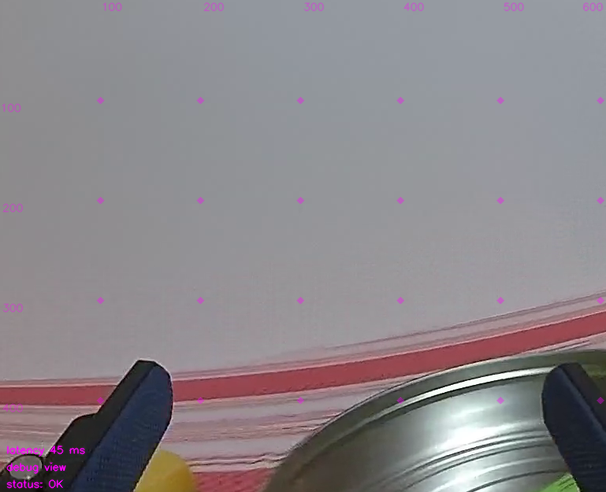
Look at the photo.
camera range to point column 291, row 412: 40 cm
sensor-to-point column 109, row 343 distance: 52 cm
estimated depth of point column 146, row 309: 52 cm
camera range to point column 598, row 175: 50 cm
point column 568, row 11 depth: 47 cm
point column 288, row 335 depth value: 53 cm
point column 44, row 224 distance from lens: 50 cm
